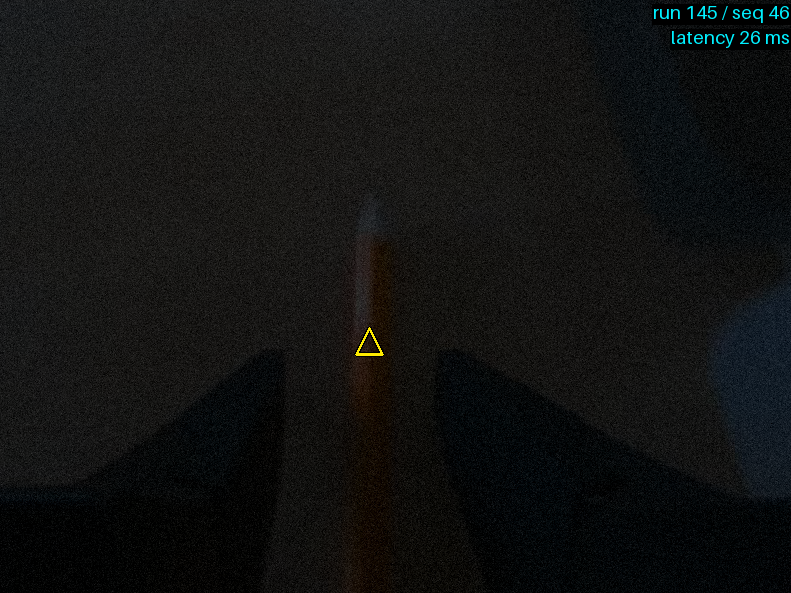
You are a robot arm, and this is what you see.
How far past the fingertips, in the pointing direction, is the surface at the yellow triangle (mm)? 8
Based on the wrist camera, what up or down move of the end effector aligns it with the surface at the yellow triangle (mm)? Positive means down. -5
